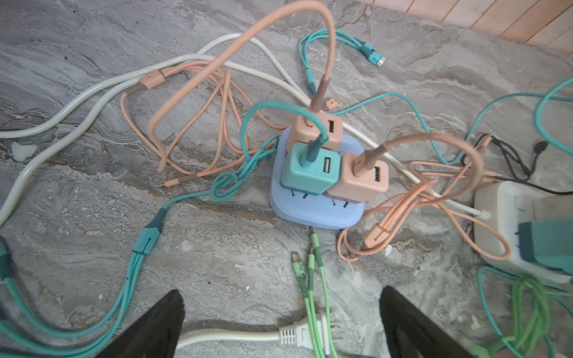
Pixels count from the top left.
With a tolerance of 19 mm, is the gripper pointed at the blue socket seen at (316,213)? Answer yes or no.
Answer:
No.
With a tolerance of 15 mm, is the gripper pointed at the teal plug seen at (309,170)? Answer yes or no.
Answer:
No.
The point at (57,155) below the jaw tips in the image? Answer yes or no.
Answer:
No.
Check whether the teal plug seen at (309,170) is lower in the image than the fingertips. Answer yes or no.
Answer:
No.
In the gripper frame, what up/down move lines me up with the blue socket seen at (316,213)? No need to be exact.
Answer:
Down 24 mm.
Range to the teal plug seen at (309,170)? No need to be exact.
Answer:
Roughly 153 mm.
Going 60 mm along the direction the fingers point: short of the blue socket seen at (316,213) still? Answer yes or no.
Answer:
Yes.
